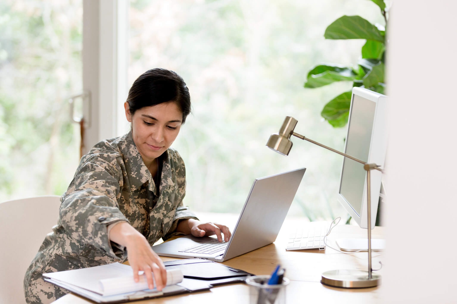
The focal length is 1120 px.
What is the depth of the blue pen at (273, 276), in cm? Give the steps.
Edge pixels: (277, 264), (274, 284)
Actual span parallel to the image plane: about 5.0 cm
Span in pixels = sqrt((277 - 274)^2 + (284 - 264)^2) = 20 px
Depth = focal length * actual span / span in pixels = 1120 * 5.0 / 20 = 280.0 cm
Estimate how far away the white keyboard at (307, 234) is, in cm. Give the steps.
Edge pixels: (286, 250), (329, 223)
Actual span parallel to the image plane: about 16.4 cm
Span in pixels = sqrt((329 - 286)^2 + (250 - 223)^2) = 51 px
Depth = focal length * actual span / span in pixels = 1120 * 16.4 / 51 = 360.2 cm
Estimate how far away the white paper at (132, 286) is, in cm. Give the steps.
Edge pixels: (102, 288), (183, 276)
Actual span parallel to the image plane: about 21.1 cm
Span in pixels = sqrt((183 - 102)^2 + (288 - 276)^2) = 82 px
Depth = focal length * actual span / span in pixels = 1120 * 21.1 / 82 = 288.2 cm
